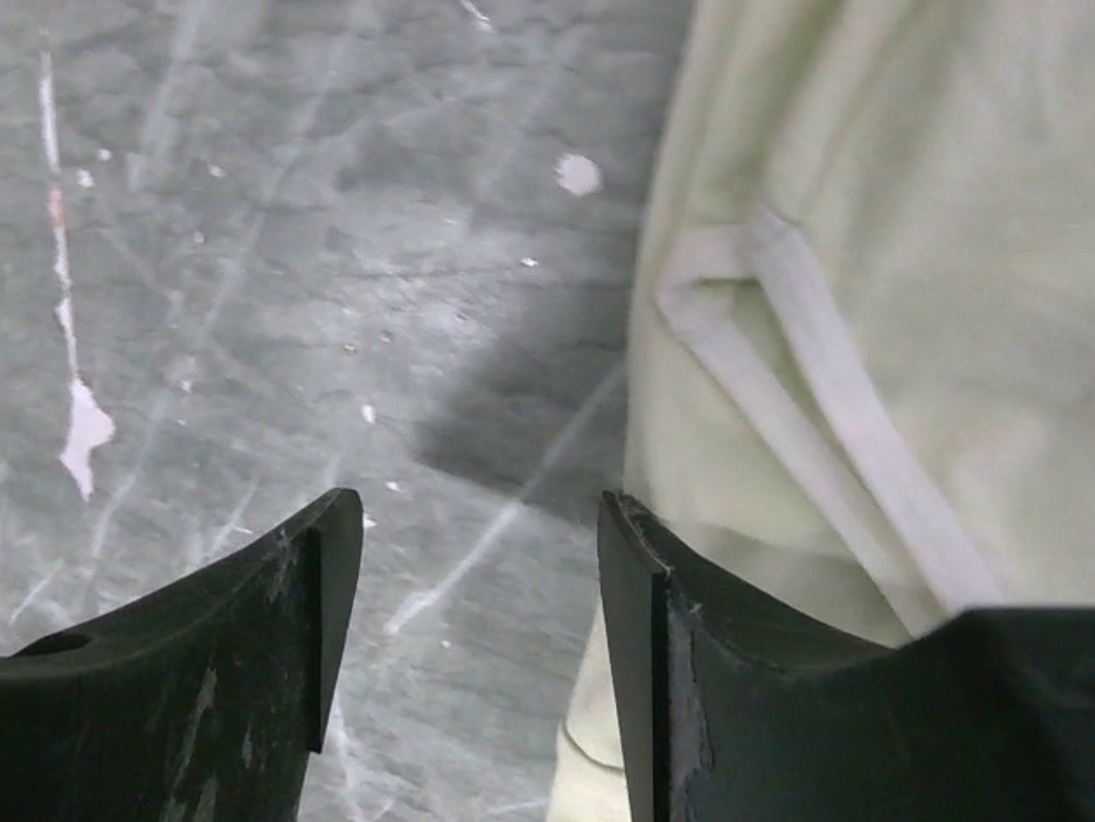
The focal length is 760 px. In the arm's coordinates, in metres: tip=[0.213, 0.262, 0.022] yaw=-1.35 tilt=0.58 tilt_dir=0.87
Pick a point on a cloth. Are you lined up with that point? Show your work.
Cloth: at (933, 312)
Going straight down, the gripper lands at: (504, 481)
Gap right in the image ≈ 0.072 m
Gap up in the image ≈ 0.044 m
Image right, in the arm's axes = (cos(yaw), sin(yaw)) = (cos(-1.35), sin(-1.35)) = (0.219, -0.976)
Image up, in the arm's axes = (-sin(yaw), cos(yaw)) = (0.976, 0.219)
Move = gap right · image right + gap up · image up = 0.072 · (0.219, -0.976) + 0.044 · (0.976, 0.219) = (0.059, -0.061) m
Goal = tip + move = (0.213, 0.262) + (0.059, -0.061) = (0.272, 0.201) m
Distance to move = √(0.059² + (-0.061)²) = 0.085 m
Lined up (within 0.02 m)? 0.085 ≥ 0.02, so no
